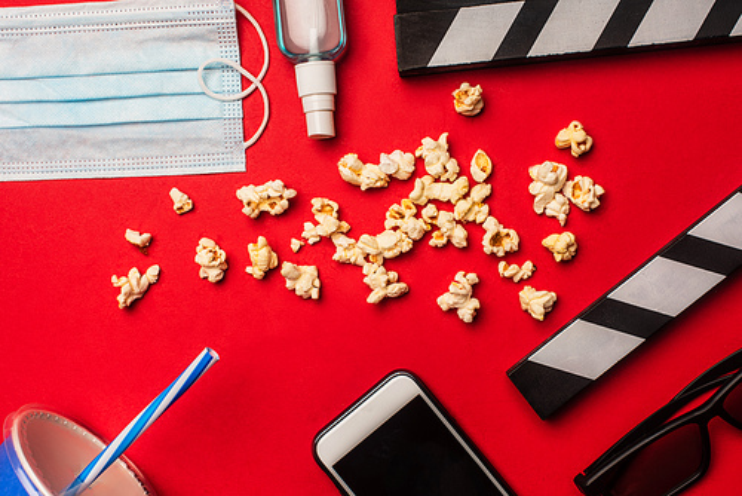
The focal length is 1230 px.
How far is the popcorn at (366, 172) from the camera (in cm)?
65.2
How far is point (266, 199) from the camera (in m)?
0.655
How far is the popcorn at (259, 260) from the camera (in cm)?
65.7
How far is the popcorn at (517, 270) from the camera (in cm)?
65.4
